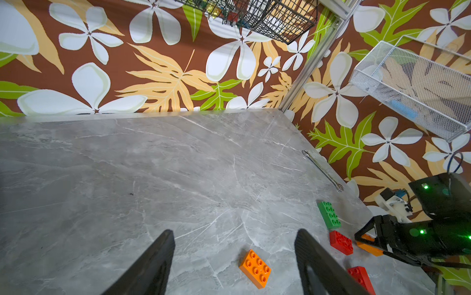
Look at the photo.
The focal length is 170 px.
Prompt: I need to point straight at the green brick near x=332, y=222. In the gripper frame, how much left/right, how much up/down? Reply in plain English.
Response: You'd move 0.258 m to the right and 0.276 m down.

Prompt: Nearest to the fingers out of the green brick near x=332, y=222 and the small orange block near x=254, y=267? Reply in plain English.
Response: The small orange block sits closer.

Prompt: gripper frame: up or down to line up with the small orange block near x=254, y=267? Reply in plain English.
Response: The gripper should go down.

